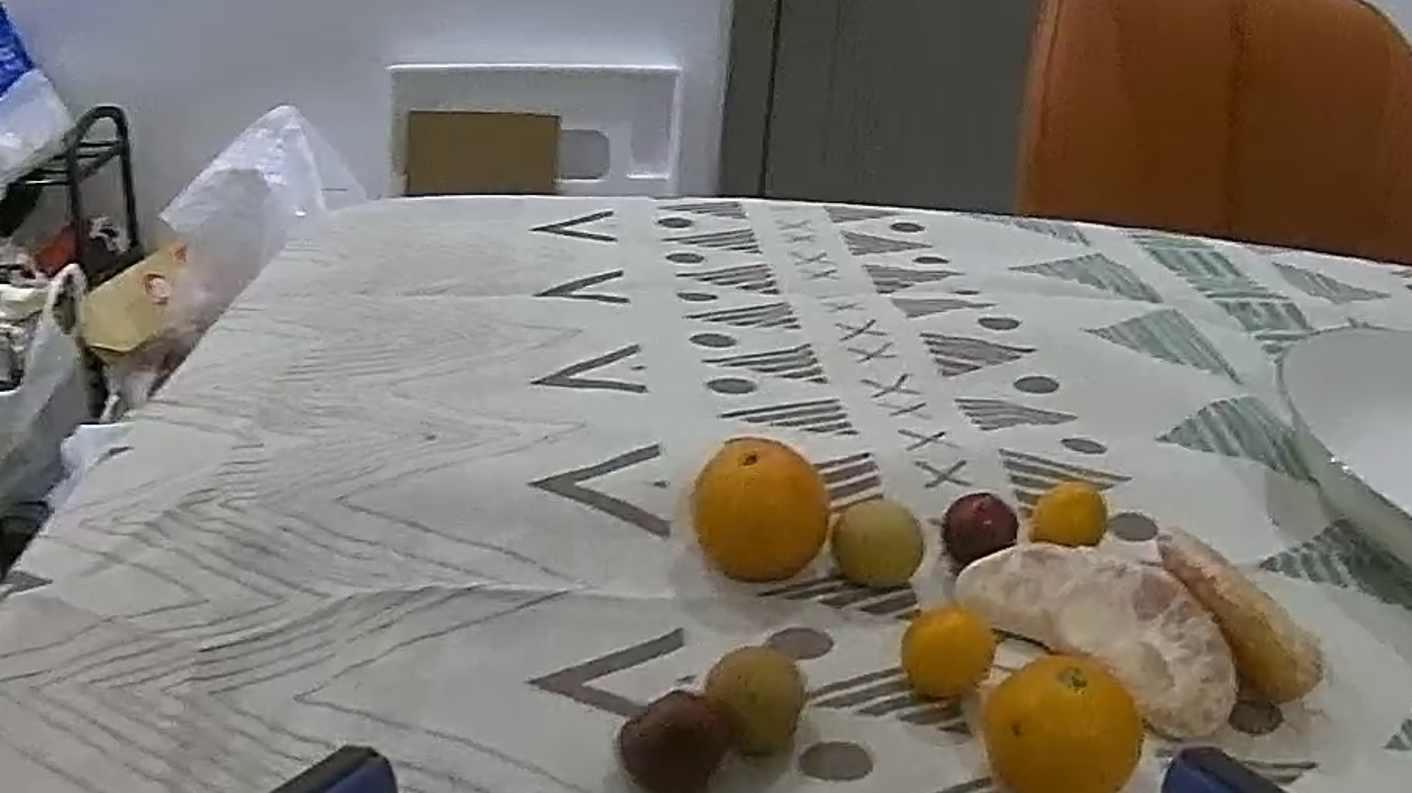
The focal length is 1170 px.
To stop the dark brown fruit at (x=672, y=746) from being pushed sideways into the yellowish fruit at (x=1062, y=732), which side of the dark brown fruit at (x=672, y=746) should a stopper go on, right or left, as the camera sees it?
right
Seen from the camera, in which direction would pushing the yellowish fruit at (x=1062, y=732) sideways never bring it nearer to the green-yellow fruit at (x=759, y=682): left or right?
right
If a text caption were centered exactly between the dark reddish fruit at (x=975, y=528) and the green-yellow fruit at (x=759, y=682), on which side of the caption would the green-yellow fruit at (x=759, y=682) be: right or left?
left
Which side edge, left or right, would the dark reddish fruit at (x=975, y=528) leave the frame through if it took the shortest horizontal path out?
right
